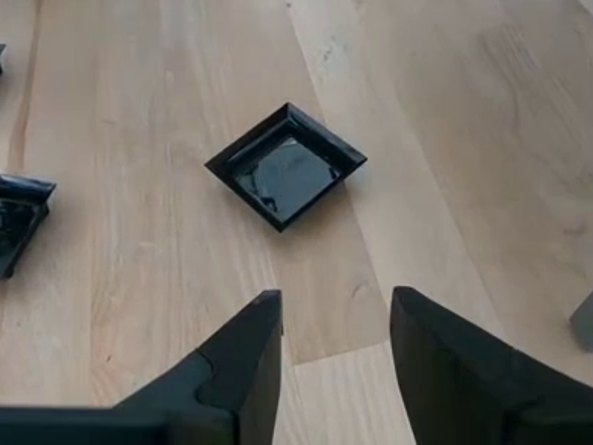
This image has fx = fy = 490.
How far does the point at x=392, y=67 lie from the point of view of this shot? 0.313 meters.
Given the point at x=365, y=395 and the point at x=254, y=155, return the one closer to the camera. The point at x=365, y=395.
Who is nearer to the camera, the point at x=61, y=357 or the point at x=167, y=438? The point at x=167, y=438.
